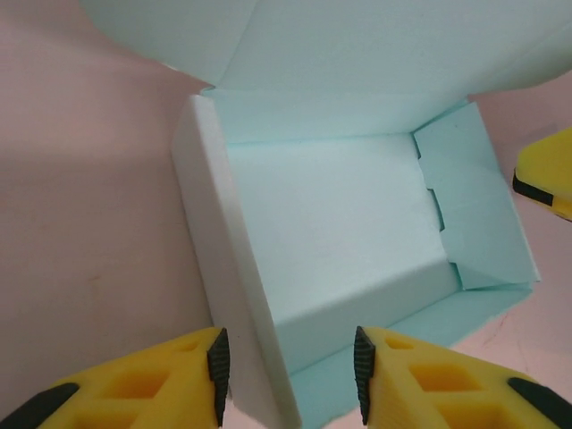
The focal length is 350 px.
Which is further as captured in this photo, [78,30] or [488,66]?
[488,66]

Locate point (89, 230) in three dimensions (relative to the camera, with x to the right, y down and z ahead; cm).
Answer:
(-6.6, 0.5, 11.8)

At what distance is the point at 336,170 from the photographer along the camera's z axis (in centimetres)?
17.7

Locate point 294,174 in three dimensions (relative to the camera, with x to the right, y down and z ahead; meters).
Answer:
(0.004, -0.018, 0.163)

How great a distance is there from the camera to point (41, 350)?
10.4 cm

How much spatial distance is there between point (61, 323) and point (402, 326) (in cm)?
14.0

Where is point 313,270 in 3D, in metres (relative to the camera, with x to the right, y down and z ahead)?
(0.012, 0.025, 0.155)

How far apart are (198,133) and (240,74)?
2.1 centimetres

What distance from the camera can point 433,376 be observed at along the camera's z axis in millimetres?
71

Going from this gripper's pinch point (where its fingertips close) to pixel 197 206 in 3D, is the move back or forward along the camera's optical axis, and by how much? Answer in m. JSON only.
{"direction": "forward", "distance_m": 0.023}

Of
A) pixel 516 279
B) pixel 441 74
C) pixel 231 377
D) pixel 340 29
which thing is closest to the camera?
pixel 340 29

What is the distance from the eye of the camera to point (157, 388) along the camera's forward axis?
0.071 metres

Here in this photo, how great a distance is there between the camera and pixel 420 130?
208 mm

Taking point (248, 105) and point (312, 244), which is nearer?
point (248, 105)

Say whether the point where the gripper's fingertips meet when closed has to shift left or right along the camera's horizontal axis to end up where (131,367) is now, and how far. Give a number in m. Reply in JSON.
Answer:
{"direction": "left", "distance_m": 0.033}

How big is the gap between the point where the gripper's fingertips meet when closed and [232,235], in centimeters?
3.4

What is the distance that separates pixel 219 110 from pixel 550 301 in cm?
27.4

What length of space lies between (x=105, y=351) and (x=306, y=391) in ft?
0.226

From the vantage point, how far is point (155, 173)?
0.133 meters

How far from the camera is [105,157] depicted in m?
0.125

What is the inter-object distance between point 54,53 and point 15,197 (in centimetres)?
5.5

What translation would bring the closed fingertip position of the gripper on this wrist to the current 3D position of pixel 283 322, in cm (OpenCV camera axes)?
(-0.3, 0.9, 5.0)

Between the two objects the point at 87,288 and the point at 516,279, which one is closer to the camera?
the point at 87,288

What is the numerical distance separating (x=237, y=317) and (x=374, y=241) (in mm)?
96

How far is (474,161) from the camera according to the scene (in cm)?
18.8

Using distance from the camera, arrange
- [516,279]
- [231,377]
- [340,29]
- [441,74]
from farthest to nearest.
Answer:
[516,279], [441,74], [231,377], [340,29]

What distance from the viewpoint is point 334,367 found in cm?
13.9
